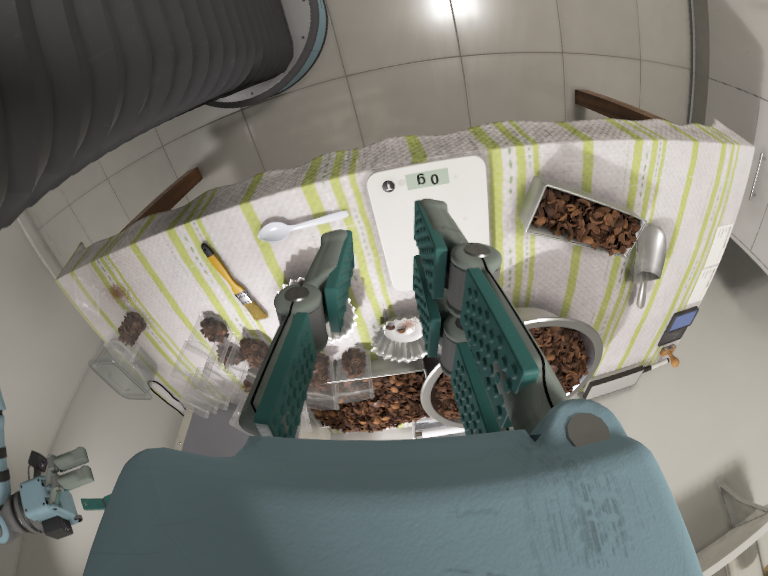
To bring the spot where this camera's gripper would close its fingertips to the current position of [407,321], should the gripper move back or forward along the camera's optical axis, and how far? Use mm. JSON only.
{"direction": "forward", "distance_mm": 509}

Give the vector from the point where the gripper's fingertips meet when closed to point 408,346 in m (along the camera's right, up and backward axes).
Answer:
(0.051, -0.131, -0.548)

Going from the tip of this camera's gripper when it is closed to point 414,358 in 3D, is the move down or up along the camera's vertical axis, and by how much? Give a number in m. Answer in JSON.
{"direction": "down", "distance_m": 0.155}

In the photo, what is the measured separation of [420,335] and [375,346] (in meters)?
0.096

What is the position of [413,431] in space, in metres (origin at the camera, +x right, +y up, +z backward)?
(0.084, -0.410, -0.873)

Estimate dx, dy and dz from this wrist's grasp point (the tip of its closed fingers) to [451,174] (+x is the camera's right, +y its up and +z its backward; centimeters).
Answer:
(9.3, 14.8, -29.8)

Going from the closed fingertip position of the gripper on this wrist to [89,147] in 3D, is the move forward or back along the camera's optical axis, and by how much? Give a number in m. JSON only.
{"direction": "forward", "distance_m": 0.071}

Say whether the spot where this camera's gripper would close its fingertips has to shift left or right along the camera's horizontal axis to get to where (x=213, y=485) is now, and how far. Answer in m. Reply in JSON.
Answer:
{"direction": "left", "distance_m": 0.021}

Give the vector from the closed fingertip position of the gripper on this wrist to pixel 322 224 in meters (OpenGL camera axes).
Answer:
(-0.095, 0.090, -0.367)

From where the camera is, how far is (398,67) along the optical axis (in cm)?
94.3

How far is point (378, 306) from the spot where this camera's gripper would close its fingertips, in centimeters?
48.4

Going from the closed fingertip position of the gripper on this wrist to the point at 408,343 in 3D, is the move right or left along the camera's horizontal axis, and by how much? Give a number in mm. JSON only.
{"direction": "right", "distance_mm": 51}

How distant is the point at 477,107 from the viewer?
1.034 metres

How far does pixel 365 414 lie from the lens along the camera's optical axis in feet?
2.440

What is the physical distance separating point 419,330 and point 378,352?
9.4 cm

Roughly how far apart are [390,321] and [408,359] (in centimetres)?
12.2

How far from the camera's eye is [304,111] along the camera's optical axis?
3.398 feet

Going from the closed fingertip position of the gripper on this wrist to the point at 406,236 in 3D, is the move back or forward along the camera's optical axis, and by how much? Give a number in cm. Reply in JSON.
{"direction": "forward", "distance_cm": 36.4}

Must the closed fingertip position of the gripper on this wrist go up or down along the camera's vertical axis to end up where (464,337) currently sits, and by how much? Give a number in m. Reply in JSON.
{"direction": "down", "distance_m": 0.024}

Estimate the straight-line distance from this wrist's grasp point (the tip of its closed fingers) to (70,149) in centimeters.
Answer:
28.1
